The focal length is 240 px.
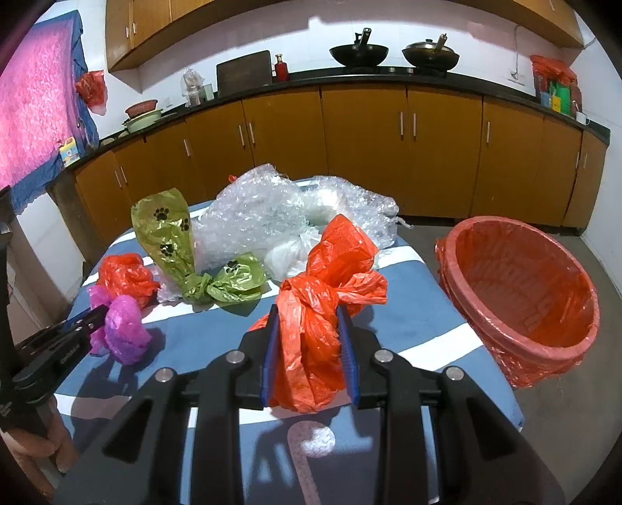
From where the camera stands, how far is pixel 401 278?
0.245m

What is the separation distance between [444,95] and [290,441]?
3.937 feet

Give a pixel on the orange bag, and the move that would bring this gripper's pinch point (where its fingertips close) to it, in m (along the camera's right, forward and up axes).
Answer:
(319, 311), offset (0.004, -0.011, 0.007)

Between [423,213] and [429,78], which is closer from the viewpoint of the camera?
[429,78]

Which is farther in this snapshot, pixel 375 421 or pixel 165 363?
pixel 165 363

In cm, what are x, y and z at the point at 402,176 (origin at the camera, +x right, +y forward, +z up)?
(44.9, 105.3, 37.1)

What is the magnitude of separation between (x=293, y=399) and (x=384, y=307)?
14.3 centimetres

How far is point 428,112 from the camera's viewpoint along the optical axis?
82.4cm

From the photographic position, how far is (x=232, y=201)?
239 millimetres

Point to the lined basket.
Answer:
[521, 350]

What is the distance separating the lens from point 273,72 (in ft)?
4.175

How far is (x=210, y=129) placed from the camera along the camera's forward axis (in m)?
1.074

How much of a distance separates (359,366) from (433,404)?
3.1 centimetres

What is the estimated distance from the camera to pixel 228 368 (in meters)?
0.068

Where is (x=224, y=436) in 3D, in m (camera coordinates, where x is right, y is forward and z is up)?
(-0.021, 0.042, -0.044)

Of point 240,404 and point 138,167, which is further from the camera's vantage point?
point 138,167

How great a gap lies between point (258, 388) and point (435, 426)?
6.0cm

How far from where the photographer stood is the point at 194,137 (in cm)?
111.2

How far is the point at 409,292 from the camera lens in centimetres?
22.8
